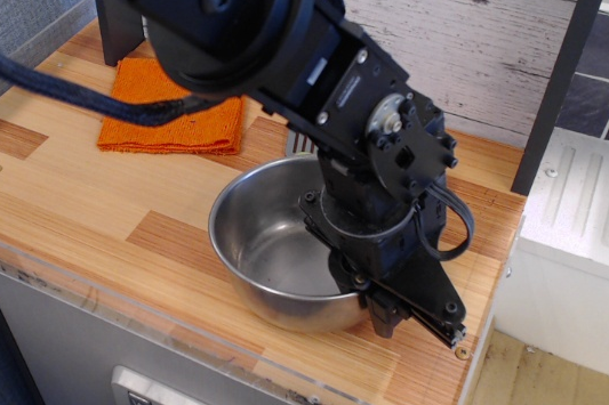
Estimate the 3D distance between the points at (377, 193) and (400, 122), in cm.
3.8
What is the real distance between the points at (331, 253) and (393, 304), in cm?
4.1
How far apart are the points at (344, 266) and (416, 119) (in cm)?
12.8
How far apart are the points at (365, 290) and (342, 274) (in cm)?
3.1
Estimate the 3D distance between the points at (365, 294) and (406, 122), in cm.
16.3
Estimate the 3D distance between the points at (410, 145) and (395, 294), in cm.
10.7
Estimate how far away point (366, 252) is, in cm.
30.5
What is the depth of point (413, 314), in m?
0.332
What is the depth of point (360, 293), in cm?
37.1
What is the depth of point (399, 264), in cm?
32.1
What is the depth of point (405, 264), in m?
0.321
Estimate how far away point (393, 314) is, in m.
0.329
